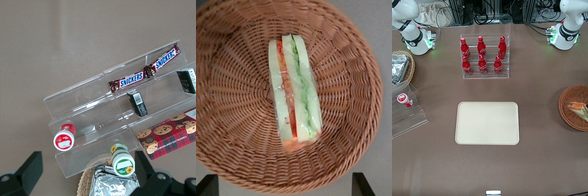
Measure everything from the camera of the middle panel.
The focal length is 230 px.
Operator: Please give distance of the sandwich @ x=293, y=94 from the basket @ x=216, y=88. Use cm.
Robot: approximately 13.7 centimeters
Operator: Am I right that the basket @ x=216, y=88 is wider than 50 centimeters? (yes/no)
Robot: no
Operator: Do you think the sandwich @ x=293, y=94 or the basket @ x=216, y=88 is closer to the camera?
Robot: the sandwich
